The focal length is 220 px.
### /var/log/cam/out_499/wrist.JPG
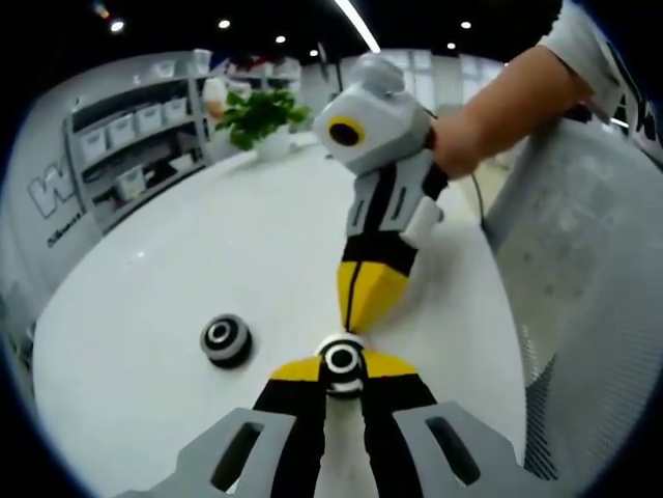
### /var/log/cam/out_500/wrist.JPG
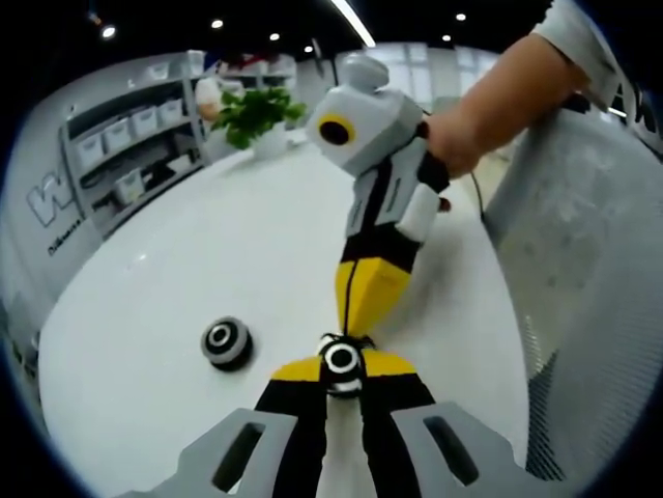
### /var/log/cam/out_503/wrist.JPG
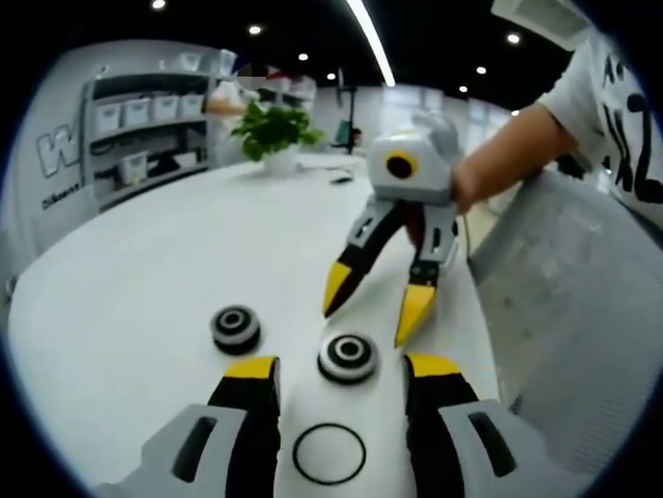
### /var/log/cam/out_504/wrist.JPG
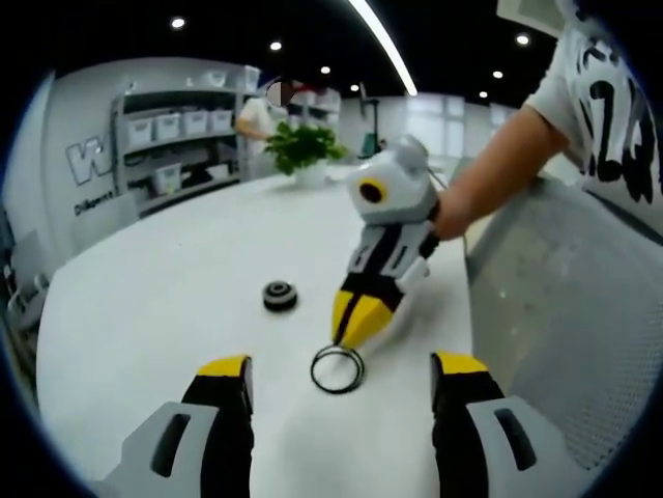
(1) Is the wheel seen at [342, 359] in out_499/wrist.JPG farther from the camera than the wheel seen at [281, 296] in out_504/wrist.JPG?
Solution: no
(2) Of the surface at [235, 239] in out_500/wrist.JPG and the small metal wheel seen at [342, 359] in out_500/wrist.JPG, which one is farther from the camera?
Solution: the surface at [235, 239] in out_500/wrist.JPG
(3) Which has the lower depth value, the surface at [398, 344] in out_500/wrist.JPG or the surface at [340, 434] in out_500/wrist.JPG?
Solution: the surface at [340, 434] in out_500/wrist.JPG
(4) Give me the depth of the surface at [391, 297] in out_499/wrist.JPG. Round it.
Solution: 14cm
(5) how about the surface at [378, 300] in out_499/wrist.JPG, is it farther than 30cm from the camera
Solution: no
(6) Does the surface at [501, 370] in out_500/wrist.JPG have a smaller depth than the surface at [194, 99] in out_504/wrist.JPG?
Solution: yes
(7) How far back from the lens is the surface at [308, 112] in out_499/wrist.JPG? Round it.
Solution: 69cm
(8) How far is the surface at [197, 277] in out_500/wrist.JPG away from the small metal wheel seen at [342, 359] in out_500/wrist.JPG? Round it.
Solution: 22cm
